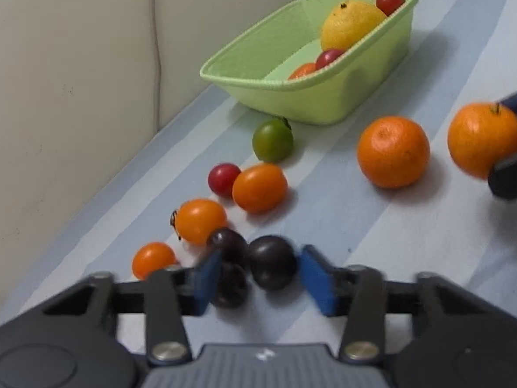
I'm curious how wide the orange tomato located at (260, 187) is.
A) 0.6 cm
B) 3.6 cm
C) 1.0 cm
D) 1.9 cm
B)

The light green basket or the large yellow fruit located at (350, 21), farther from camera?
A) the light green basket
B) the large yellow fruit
A)

